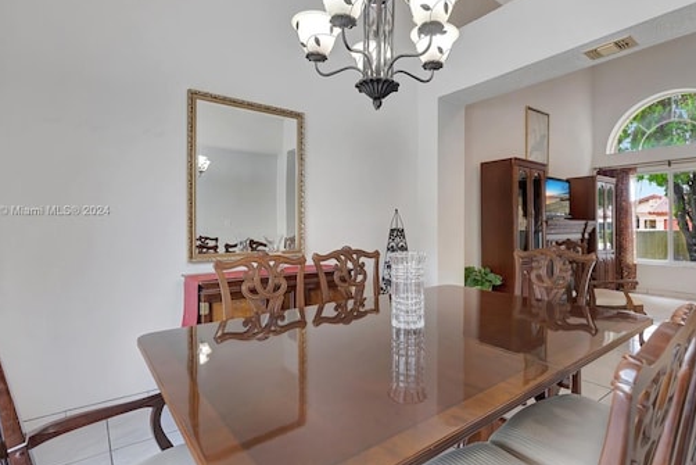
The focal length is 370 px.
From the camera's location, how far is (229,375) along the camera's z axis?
1.08m

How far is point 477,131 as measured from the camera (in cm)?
447

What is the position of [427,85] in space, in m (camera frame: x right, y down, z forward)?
(0.82, -1.50, 3.67)

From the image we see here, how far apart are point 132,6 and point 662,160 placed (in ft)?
23.1

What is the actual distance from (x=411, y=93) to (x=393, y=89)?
215cm

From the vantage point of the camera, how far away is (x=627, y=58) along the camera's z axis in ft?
19.0

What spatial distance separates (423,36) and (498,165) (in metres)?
2.87

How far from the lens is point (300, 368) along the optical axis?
44.1 inches

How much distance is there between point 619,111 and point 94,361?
7.65 m

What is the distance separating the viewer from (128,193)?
250 cm

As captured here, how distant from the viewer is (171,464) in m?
1.15

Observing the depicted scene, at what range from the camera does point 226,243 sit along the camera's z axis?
2.86 m

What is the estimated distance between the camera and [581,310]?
1637 millimetres

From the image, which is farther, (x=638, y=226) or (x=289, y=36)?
(x=638, y=226)

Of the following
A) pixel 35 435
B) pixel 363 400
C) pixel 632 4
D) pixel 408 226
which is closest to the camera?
pixel 363 400

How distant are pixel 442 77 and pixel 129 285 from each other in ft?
10.1

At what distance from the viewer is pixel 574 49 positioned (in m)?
2.43

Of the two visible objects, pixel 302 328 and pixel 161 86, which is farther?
pixel 161 86

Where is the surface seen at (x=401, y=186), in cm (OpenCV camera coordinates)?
(56, -47, 375)

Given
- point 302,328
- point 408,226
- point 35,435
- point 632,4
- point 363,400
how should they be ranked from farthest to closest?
point 408,226
point 632,4
point 302,328
point 35,435
point 363,400

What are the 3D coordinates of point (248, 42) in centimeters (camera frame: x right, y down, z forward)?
(-75, -147, 288)

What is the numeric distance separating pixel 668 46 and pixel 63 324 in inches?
318

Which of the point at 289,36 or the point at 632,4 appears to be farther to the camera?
the point at 289,36
